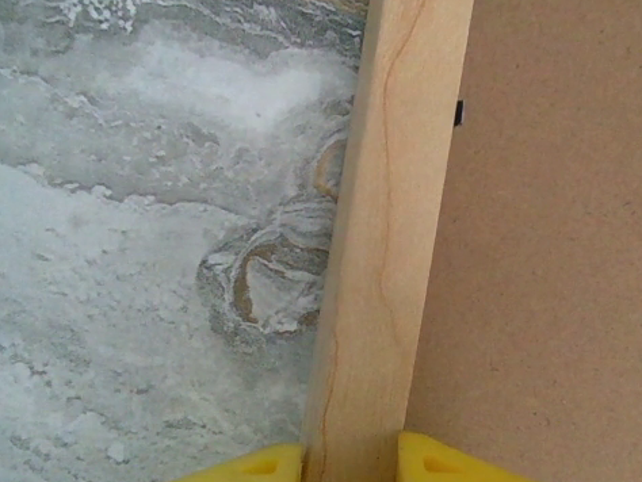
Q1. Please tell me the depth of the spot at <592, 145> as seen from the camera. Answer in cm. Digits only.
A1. 10.4

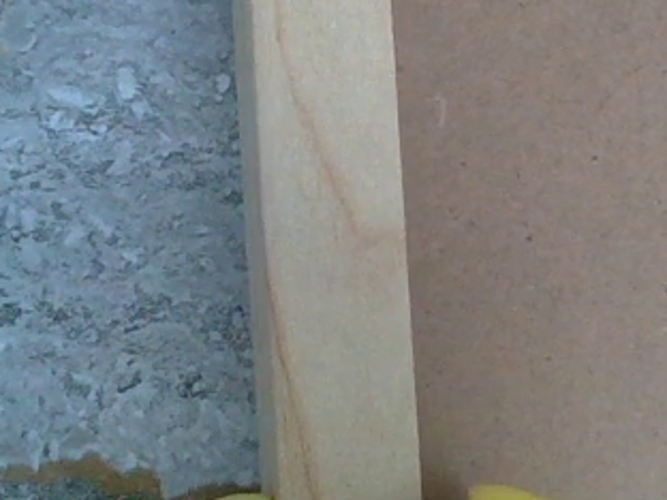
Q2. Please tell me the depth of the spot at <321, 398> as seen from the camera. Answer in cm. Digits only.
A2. 8.6

